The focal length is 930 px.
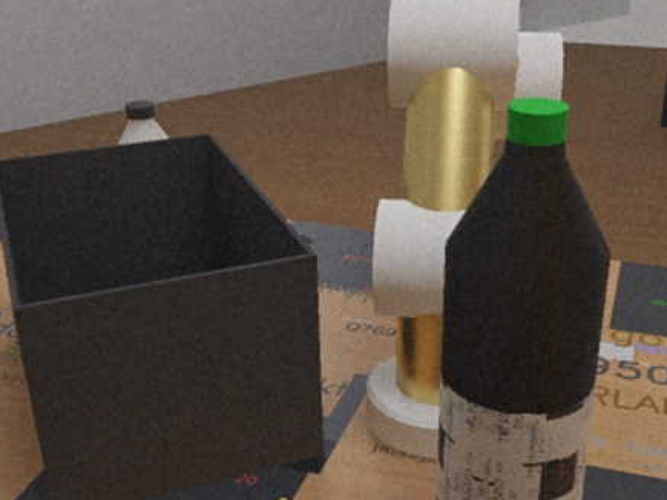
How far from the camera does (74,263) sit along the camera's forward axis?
2.935 ft

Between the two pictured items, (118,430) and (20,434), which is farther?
(20,434)

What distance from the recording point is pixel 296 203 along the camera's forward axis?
2.915m

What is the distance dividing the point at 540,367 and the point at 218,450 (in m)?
0.289

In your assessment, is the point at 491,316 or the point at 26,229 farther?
the point at 26,229

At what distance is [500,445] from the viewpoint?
500 millimetres

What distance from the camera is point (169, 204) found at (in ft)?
2.972

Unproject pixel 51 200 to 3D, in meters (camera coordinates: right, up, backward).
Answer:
(-0.259, 0.046, -0.864)

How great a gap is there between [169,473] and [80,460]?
6.5 cm

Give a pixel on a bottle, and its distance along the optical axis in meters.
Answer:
(517, 378), 0.480 meters

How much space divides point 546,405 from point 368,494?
0.223 m

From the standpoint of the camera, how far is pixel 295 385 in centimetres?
67.8

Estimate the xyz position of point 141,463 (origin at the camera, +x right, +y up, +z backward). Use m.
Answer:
(-0.135, -0.151, -0.657)

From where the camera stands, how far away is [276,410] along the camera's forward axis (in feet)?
2.232

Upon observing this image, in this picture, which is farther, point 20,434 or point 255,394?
point 20,434

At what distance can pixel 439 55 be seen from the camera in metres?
0.687

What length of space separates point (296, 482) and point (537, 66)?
0.374 m

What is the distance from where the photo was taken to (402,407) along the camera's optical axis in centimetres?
70.7
